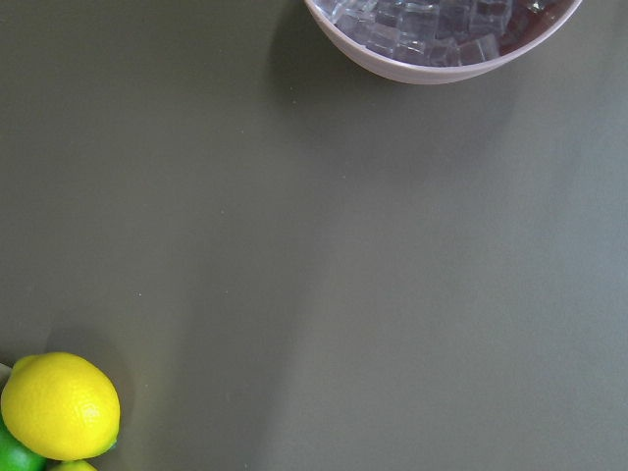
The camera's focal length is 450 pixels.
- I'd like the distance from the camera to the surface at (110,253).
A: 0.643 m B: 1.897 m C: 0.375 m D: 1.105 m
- C
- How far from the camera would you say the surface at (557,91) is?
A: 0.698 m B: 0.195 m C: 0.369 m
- C
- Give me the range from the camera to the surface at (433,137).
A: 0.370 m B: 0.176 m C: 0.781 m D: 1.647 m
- A
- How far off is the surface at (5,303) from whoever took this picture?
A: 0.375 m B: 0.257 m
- A
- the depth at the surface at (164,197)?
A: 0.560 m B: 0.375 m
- B
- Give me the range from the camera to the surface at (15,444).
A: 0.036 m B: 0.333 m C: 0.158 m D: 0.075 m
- B
